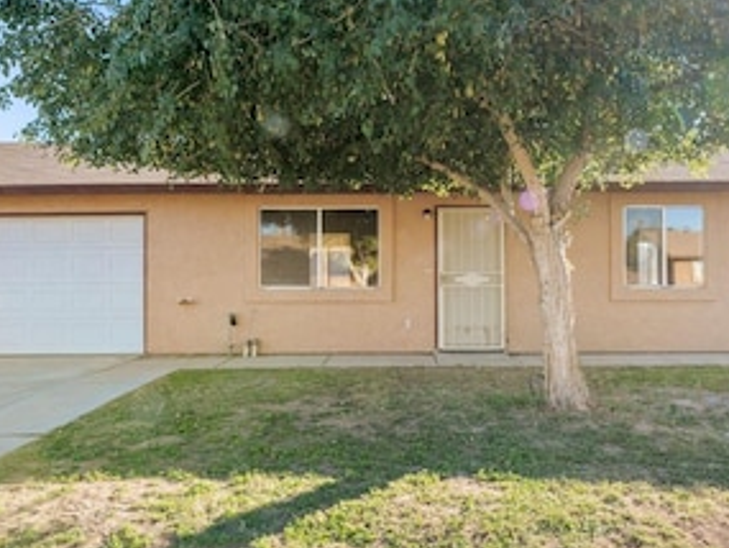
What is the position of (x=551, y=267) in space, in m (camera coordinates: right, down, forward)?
(1.87, -0.06, 7.39)

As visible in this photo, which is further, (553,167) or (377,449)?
(553,167)

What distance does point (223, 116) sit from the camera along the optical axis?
20.0ft

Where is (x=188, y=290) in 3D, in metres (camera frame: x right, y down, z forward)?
(-2.88, 0.28, 12.57)

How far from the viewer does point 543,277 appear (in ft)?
24.4

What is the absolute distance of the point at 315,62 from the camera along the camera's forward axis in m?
5.65

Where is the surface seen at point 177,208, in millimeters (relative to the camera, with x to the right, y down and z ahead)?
(-3041, -1068, 12557)

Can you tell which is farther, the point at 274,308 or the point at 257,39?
the point at 274,308

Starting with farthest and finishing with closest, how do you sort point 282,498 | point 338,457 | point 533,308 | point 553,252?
point 533,308
point 553,252
point 338,457
point 282,498

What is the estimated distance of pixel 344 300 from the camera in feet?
40.4

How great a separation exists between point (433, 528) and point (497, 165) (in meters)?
4.10

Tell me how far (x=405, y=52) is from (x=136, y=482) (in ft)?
12.0

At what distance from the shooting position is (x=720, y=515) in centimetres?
462

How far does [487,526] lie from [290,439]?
257 centimetres

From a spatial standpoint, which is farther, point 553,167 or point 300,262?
point 300,262

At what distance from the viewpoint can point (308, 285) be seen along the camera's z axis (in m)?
12.4

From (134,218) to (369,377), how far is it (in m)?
5.45

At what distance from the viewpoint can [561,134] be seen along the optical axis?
659cm

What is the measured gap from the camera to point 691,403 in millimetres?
7680

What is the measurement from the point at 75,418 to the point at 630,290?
8450mm

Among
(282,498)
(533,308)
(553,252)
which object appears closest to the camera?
(282,498)

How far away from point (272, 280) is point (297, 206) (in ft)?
4.24

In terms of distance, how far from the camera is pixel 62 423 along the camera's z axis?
24.9 ft
